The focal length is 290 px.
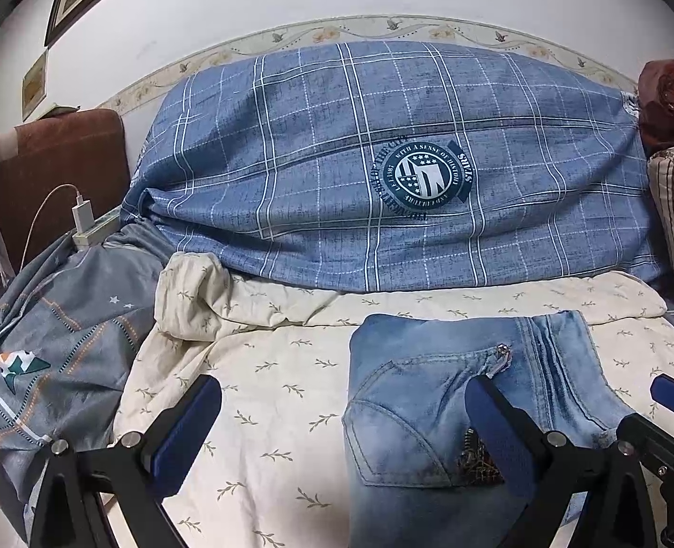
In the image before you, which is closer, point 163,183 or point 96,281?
point 96,281

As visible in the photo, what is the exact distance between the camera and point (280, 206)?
39.6 cm

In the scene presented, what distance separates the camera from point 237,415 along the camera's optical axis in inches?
9.47

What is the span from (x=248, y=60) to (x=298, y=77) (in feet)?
0.490

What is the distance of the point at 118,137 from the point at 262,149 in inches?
26.54

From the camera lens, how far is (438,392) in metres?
0.173

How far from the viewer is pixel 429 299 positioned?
0.369 meters

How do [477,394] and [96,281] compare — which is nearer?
[477,394]

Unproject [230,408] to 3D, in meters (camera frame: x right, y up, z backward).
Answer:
(-0.104, -0.128, -0.248)

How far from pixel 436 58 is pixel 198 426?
0.567 metres

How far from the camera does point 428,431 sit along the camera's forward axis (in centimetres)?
14.8

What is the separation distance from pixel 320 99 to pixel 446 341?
15.98 inches

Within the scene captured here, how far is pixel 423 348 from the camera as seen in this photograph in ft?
0.711

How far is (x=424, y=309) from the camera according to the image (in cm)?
34.9

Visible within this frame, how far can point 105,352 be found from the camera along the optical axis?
241 mm

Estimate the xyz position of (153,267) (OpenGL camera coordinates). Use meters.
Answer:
(-0.288, 0.014, -0.393)

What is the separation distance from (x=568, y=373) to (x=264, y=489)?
25.1cm

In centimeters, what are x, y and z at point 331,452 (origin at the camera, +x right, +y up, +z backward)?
(-0.5, -14.1, -20.0)

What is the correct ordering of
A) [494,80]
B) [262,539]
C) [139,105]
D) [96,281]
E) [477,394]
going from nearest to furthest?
[477,394] < [262,539] < [96,281] < [494,80] < [139,105]

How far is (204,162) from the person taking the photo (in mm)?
439

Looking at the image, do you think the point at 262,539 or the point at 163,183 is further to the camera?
the point at 163,183

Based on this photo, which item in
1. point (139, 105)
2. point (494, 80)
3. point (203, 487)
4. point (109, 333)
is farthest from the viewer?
point (139, 105)

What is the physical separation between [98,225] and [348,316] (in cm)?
49.2
